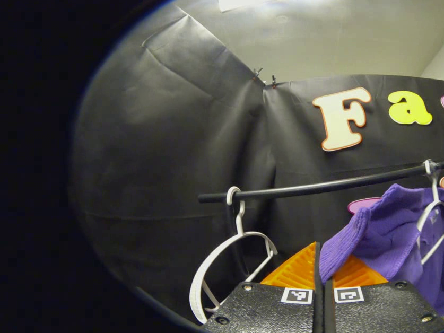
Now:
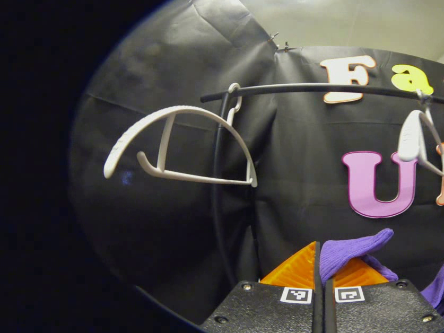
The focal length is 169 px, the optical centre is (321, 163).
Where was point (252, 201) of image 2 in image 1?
hidden
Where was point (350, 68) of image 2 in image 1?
[345, 106]
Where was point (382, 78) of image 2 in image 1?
[379, 112]
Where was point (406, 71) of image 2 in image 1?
[403, 99]
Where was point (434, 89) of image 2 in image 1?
[433, 115]
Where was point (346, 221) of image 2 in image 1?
hidden
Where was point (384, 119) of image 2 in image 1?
[385, 162]
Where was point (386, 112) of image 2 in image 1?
[387, 153]
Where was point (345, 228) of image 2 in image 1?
hidden
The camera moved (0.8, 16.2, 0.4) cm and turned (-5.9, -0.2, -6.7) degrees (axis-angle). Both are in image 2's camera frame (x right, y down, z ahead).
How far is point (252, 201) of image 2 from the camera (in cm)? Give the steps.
Match in image 1: hidden, so can't triangulate
Depth by eye ≈ 55.1 cm
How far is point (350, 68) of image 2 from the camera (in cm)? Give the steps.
Match in image 1: (345, 106)
Lens distortion: too large to triangulate
Depth by eye ≈ 71.2 cm
